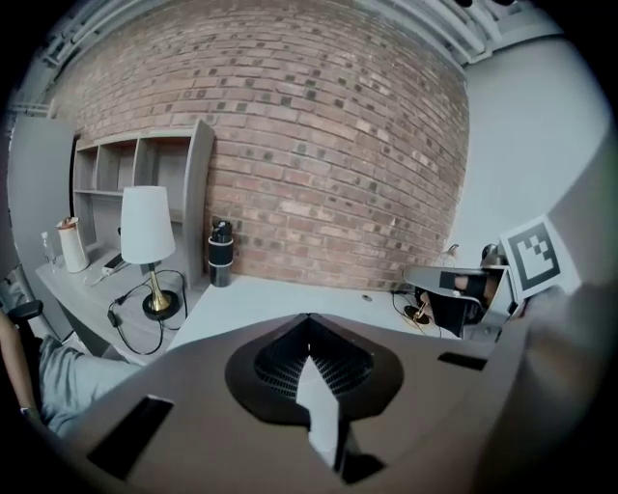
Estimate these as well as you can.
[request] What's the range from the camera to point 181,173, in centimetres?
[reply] Somewhere near 42.7 centimetres.
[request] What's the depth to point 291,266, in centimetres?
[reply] Around 64.7 centimetres.
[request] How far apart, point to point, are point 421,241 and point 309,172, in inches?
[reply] Close to 28.6 inches.
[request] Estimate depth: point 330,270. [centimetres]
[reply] About 68.4 centimetres.
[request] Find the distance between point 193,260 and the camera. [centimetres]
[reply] Approximately 47.4 centimetres.
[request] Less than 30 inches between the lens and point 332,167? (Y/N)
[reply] Y
